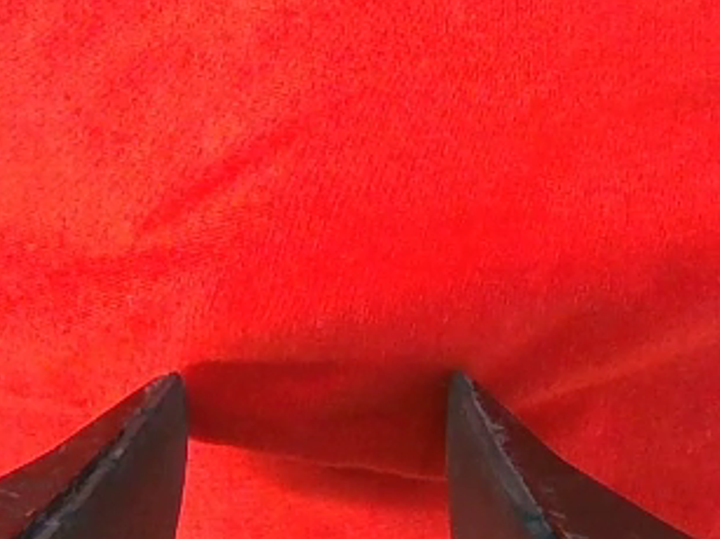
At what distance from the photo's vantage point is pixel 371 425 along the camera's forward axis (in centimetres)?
15.6

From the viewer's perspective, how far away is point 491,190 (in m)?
0.14

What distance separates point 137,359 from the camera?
0.508 feet

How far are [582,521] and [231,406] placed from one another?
8.1 cm

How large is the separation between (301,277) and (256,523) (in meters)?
0.05

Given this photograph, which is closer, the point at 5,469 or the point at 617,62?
the point at 617,62

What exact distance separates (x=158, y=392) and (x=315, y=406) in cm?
3.0

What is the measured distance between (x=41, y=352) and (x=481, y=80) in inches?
3.33

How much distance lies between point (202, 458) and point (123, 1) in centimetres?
7.9

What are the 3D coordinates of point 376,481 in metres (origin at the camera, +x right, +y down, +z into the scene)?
(0.003, 0.037, 0.161)

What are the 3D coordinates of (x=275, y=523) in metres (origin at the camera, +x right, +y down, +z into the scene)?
(-0.016, 0.047, 0.167)

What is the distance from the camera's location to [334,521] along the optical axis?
165 mm

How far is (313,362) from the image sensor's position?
0.503 feet

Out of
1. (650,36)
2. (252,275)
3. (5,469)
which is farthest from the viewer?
(5,469)

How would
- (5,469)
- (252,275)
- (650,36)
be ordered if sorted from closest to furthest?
(650,36)
(252,275)
(5,469)

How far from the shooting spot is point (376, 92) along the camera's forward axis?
0.14 metres

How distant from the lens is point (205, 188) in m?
0.15

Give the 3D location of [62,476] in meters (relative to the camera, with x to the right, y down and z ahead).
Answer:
(-0.033, 0.023, 0.099)

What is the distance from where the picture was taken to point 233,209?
149mm

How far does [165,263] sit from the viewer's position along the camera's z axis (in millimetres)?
152

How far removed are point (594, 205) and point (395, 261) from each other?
0.03 m

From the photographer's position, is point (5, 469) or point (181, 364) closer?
point (181, 364)

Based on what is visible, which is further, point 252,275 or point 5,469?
point 5,469
